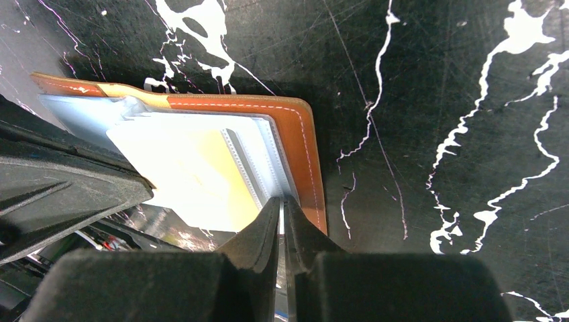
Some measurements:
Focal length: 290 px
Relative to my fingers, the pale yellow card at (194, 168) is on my left.
